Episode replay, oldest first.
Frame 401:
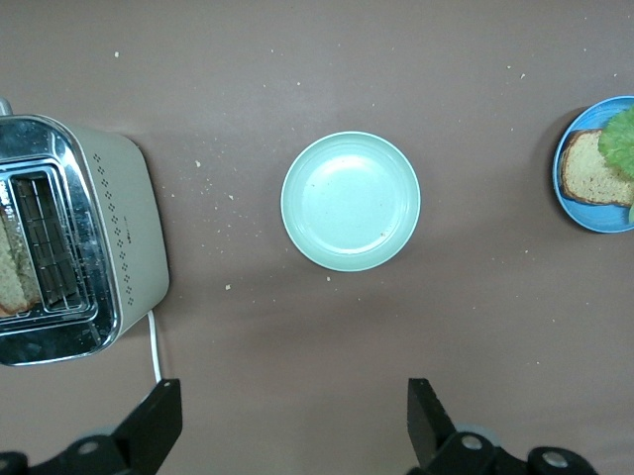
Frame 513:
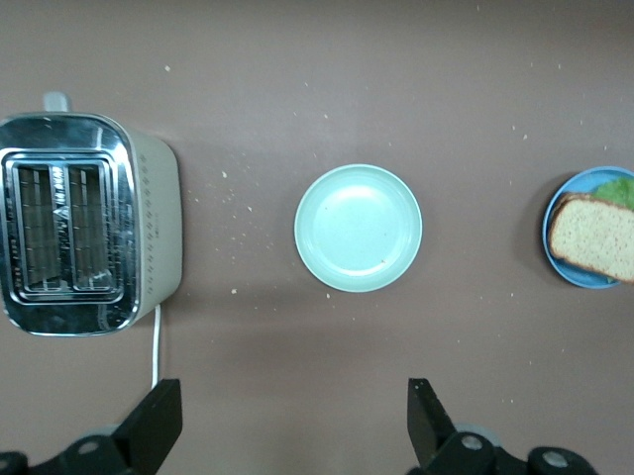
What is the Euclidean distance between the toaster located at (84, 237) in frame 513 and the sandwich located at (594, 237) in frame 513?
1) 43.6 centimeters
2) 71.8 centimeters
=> 2
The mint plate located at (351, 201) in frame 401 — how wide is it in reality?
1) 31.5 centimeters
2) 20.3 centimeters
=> 2
